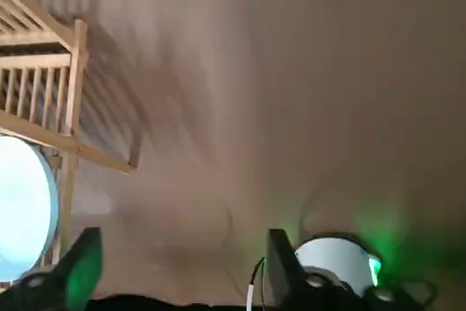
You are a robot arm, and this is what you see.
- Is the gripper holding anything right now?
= No object is clearly held in the gripper.
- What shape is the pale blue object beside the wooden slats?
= Round, like a disc
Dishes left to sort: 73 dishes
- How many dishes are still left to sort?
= There are 73 dishes left to sort.
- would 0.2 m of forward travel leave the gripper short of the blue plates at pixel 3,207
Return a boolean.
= True
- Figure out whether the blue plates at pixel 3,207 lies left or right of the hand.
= left
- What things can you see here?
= There is a slatted wooden rack, a pale blue disc, a white rounded object, some cables and dark gripper fingers on a brownish surface.
